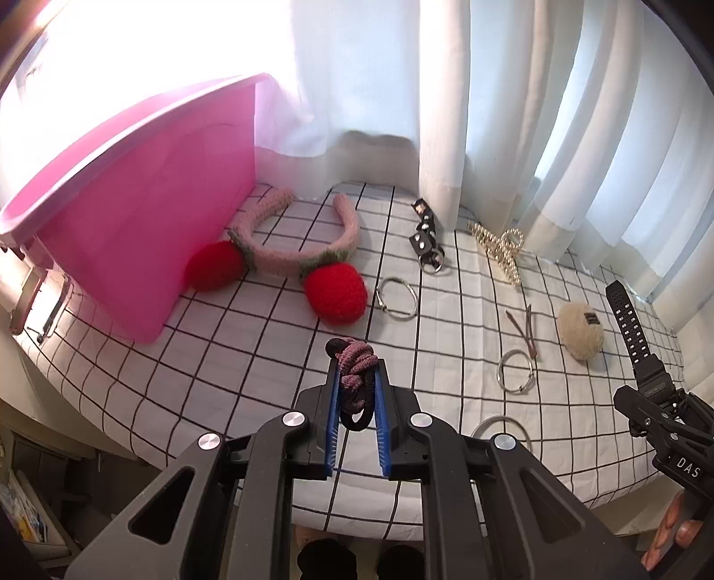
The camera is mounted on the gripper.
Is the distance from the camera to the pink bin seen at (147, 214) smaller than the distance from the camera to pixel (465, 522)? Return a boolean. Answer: False
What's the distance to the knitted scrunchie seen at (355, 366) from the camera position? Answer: It's 11.5 centimetres away.
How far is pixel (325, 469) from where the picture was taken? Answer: Somewhere near 6.5 centimetres.
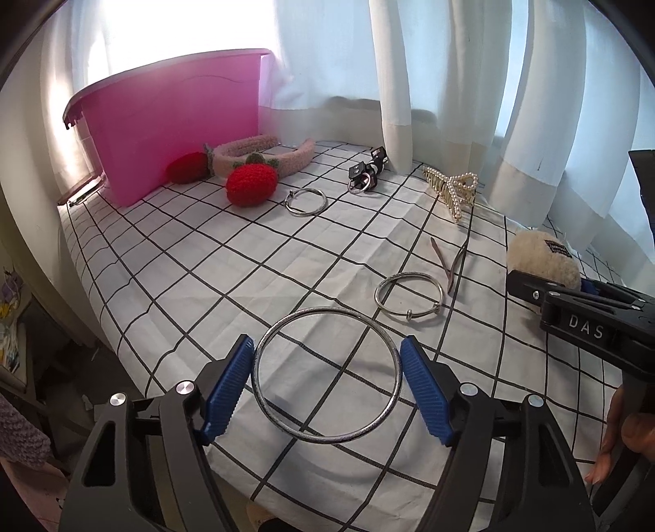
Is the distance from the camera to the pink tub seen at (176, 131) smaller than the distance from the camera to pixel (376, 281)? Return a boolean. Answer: False
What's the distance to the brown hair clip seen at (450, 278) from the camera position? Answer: It's 17.8 centimetres away.
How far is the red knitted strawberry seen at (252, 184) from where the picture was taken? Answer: Somewhere near 22.2 centimetres.
